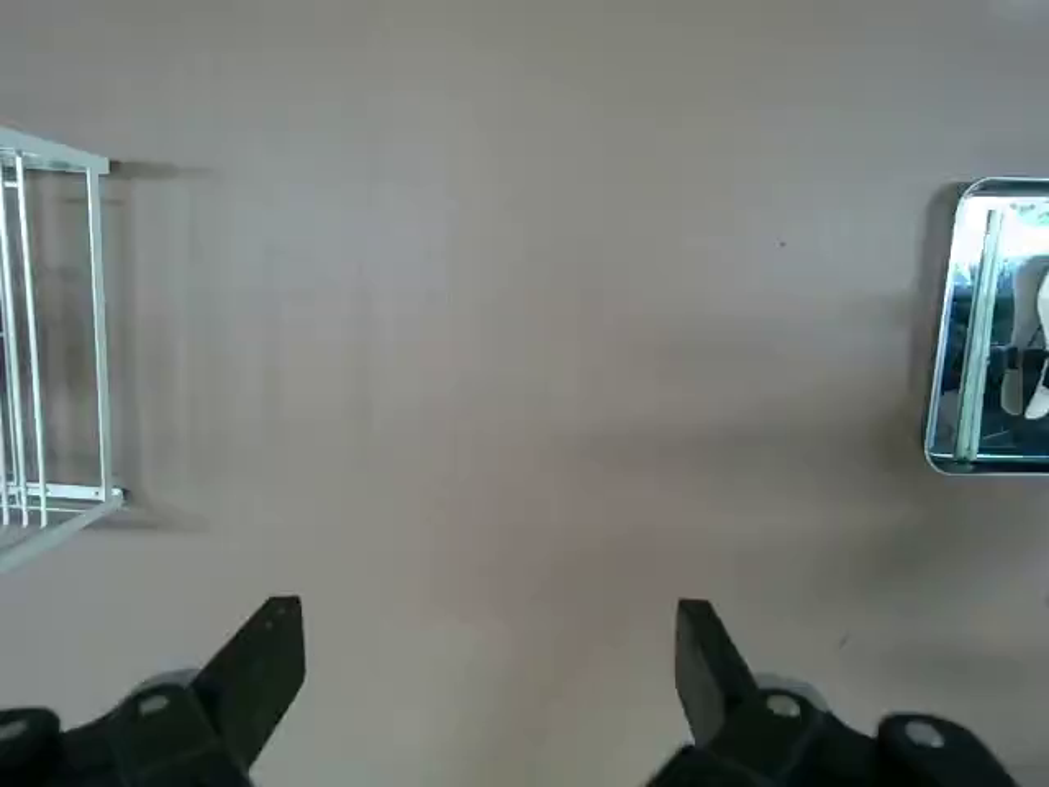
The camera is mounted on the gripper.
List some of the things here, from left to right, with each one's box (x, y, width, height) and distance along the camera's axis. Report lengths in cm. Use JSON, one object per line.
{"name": "white wire rack", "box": [0, 126, 123, 446], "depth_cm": 58.7}
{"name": "silver metal tray", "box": [924, 179, 125, 295], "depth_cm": 58.1}

